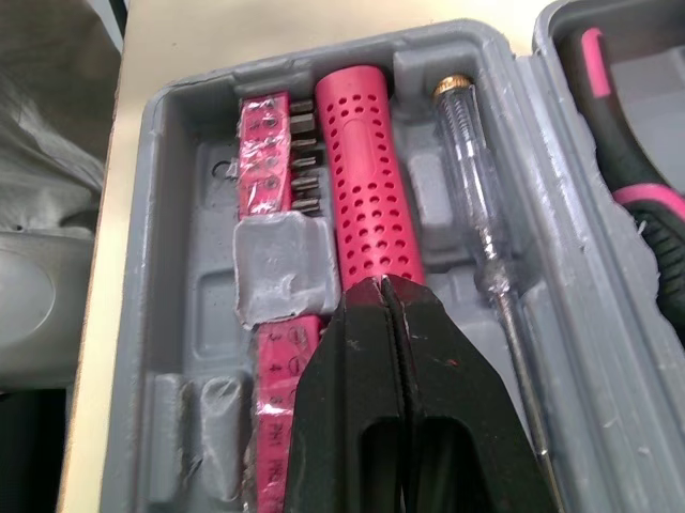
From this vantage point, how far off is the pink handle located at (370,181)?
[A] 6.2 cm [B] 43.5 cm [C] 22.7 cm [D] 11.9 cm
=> [D] 11.9 cm
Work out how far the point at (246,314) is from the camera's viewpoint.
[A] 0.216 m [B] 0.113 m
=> [B] 0.113 m
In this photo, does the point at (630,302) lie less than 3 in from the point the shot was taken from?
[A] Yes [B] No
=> [B] No
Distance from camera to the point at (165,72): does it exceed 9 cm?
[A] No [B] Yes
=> [B] Yes
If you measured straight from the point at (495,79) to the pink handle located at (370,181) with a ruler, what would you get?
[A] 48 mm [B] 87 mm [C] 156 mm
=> [A] 48 mm
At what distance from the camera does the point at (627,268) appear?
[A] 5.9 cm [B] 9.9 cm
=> [B] 9.9 cm
